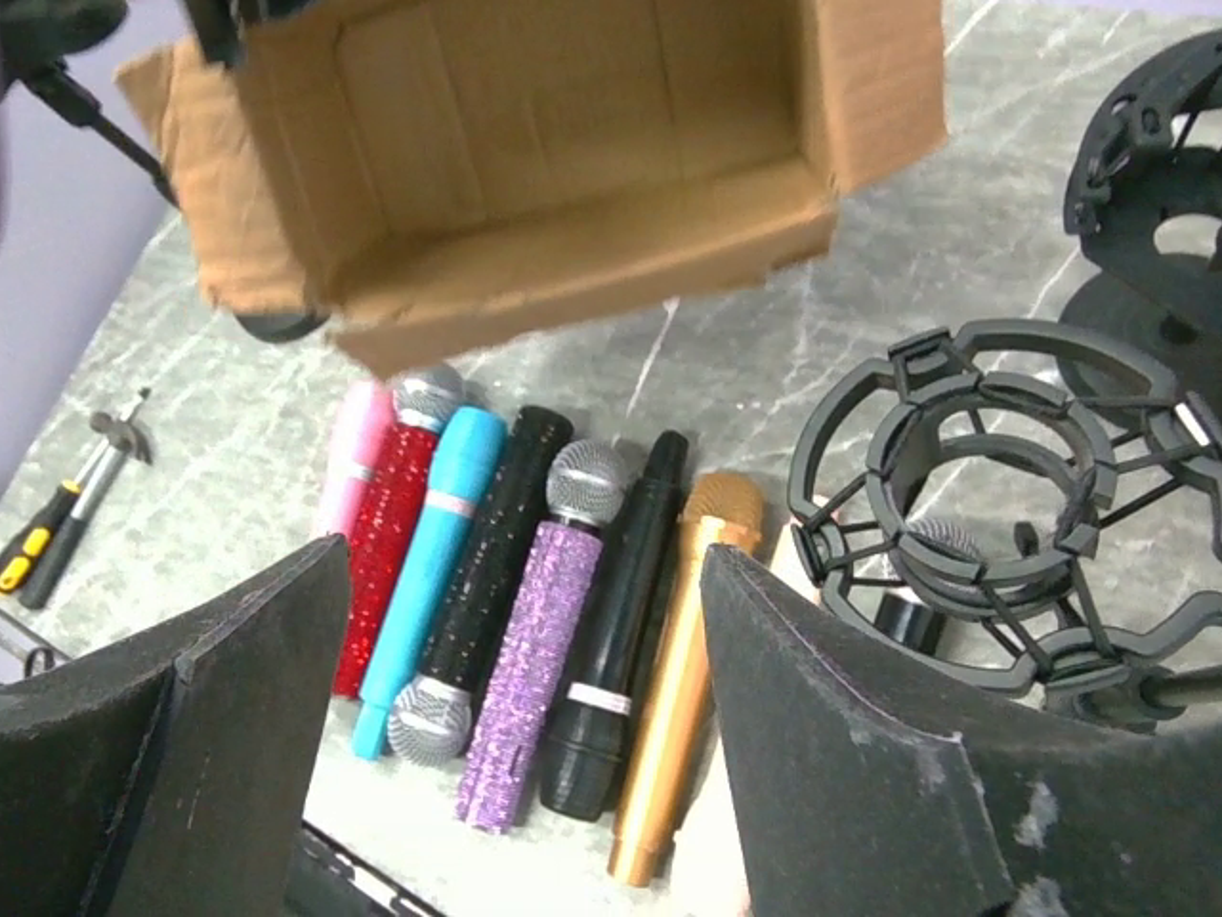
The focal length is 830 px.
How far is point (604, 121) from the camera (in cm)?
46.1
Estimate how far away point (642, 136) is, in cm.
46.1
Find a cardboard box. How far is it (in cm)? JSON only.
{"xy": [550, 134], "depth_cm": 47.0}
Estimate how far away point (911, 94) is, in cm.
32.8
